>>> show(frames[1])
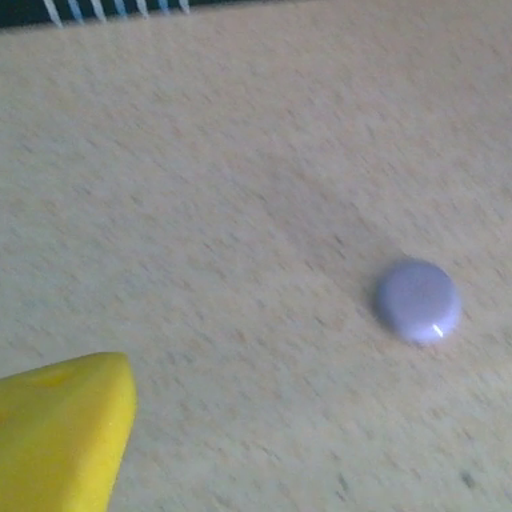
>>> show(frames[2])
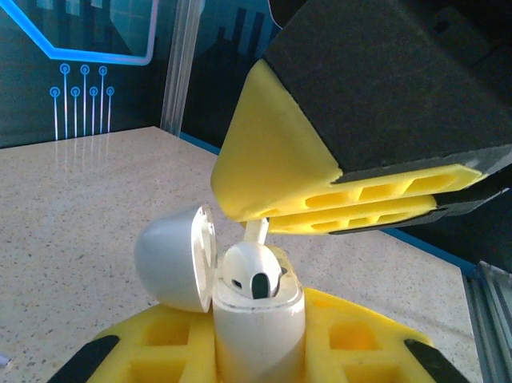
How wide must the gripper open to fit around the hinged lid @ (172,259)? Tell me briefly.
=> Somewhere near 1.9cm.
